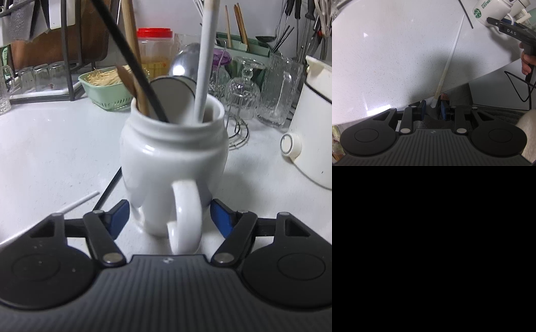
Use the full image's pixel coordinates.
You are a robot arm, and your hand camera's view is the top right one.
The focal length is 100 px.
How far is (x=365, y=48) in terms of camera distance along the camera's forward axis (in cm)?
14.9

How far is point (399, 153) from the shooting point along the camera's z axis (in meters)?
0.038

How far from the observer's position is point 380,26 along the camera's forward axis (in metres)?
0.160

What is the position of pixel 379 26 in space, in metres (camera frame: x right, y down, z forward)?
(-0.119, -0.116, 0.159)

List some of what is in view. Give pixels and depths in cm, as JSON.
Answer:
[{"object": "black chopstick", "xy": [466, 13], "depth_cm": 21.3}, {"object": "white chopstick", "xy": [450, 57], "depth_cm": 18.2}, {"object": "white counter", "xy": [383, 57], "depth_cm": 15.5}]

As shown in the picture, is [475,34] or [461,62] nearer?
[461,62]

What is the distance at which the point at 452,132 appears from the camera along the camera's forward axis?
58 millimetres

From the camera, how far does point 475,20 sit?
8.50 inches

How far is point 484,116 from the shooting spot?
7.7cm

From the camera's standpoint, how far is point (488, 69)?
0.656 ft

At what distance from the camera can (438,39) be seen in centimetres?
18.2

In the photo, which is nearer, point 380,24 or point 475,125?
point 475,125

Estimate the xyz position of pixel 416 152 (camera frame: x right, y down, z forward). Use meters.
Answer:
(-0.009, 0.039, 0.040)

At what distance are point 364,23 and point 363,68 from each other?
0.118m

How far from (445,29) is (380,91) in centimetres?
18.3

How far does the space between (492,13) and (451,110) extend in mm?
267

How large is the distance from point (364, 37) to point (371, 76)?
0.093 metres

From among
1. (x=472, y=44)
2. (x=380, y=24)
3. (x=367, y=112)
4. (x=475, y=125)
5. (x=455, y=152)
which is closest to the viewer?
(x=455, y=152)
